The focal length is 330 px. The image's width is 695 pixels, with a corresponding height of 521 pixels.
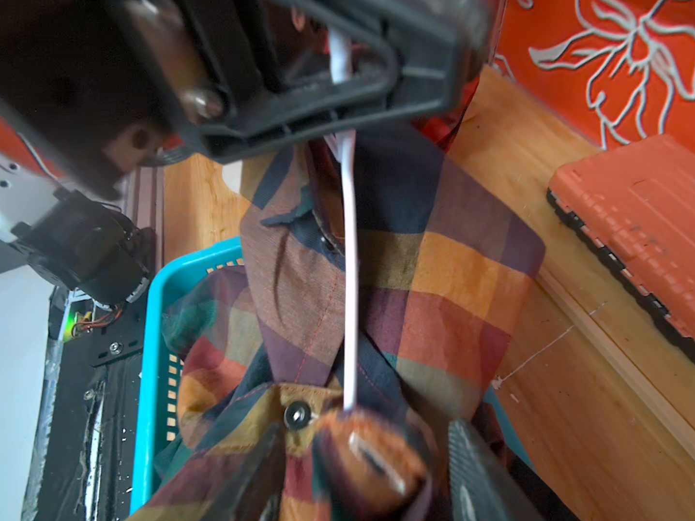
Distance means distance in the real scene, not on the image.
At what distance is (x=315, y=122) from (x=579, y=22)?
26.54 inches

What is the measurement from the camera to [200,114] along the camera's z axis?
9.4 centimetres

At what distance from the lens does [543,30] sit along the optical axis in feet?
1.91

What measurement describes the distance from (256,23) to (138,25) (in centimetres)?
2.8

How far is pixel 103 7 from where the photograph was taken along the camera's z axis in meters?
0.07

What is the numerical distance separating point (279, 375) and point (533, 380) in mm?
300

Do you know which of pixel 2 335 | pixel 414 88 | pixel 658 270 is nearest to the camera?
pixel 414 88

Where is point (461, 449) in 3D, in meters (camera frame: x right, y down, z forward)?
(0.029, 0.044, 0.081)

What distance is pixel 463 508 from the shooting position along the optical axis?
78 millimetres

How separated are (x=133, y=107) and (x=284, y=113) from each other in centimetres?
4.2

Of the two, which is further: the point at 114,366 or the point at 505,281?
the point at 114,366

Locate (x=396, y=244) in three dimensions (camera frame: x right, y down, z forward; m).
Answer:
(0.027, -0.008, 0.172)

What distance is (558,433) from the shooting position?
1.017 ft

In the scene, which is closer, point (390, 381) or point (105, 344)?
point (390, 381)

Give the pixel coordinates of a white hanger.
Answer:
(351, 271)

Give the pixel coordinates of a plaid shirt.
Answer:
(447,271)

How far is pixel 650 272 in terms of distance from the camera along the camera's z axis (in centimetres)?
33.5

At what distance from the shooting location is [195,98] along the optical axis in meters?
0.09

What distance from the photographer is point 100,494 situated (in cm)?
34.4
